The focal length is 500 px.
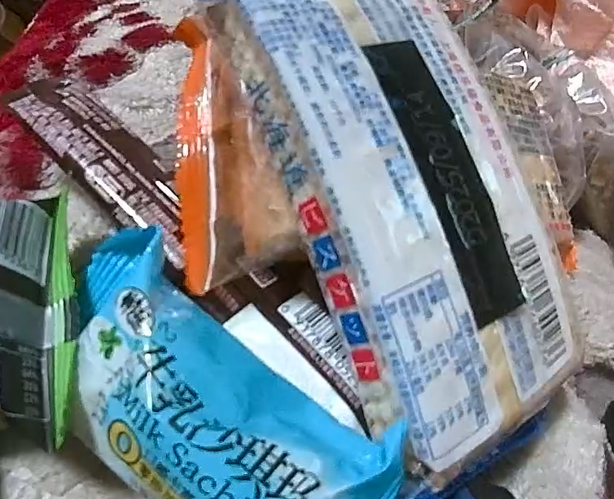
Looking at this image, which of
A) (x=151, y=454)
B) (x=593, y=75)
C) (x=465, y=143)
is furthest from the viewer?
(x=593, y=75)

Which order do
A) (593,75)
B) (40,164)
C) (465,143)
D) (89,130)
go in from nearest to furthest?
(465,143)
(89,130)
(40,164)
(593,75)

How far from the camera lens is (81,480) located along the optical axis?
88 mm

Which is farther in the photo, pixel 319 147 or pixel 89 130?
pixel 89 130

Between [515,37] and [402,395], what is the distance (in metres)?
0.163

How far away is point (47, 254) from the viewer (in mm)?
92

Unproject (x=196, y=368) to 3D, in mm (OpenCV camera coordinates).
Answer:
(-18, 20, 79)

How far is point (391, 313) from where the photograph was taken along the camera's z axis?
8.3 cm

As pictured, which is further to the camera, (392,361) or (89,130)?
(89,130)

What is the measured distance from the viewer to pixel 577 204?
0.641 ft

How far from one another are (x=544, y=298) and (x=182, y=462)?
0.268 feet

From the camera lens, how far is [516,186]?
0.342ft

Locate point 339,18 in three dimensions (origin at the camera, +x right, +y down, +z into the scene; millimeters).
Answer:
(8, -45, 92)

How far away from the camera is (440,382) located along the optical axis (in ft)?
0.278

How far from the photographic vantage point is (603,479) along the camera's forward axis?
0.373 feet

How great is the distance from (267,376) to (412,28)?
0.078m

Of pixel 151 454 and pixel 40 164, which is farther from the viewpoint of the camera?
pixel 40 164

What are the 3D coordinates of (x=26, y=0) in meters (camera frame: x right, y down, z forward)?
(-0.268, -0.264, 0.406)

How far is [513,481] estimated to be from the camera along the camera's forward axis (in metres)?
0.108

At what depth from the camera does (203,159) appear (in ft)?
0.346

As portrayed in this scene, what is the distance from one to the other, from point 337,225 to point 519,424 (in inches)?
2.24

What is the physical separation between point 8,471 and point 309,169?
88 millimetres

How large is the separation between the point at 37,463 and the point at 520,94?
0.172m
